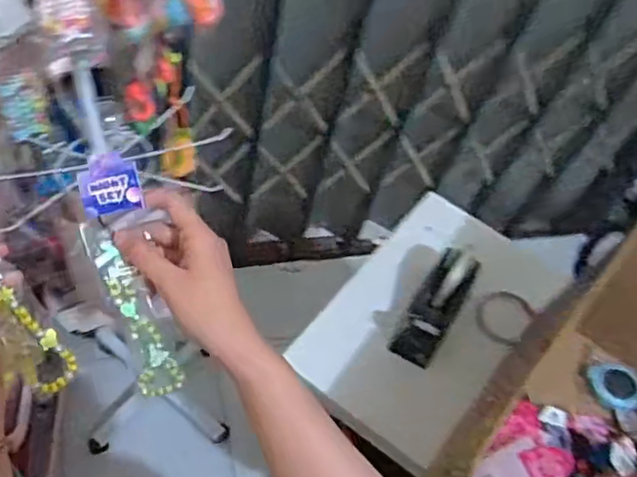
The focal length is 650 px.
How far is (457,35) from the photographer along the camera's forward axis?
1341 millimetres

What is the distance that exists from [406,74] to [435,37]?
3.36 inches

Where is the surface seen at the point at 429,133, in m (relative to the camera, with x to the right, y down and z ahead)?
(0.228, -0.221, 1.557)

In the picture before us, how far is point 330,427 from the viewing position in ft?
1.447

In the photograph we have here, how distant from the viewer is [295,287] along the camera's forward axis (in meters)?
1.938

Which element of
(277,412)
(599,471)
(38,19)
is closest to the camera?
(277,412)

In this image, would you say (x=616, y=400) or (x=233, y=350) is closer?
(x=233, y=350)

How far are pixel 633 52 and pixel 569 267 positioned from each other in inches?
26.89

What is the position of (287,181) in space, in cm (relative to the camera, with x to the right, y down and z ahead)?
(-8.2, -12.2, 153.4)

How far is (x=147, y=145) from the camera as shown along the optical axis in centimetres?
99.4

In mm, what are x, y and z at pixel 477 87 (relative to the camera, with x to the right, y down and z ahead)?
(309, -297, 1478)

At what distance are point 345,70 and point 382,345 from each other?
0.625m

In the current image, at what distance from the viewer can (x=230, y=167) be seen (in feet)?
4.729

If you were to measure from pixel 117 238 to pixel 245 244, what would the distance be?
4.010 ft

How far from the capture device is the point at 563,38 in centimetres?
139.6

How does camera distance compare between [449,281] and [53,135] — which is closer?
[449,281]

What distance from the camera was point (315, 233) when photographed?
176.0 cm

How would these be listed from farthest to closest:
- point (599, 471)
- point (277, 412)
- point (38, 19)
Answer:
1. point (599, 471)
2. point (38, 19)
3. point (277, 412)

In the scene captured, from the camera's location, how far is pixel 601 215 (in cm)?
197.9

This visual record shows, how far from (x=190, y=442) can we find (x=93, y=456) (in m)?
0.222

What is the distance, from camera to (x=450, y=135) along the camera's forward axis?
1.592 meters

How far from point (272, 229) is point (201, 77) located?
1.637 ft

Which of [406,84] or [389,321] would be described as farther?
[406,84]
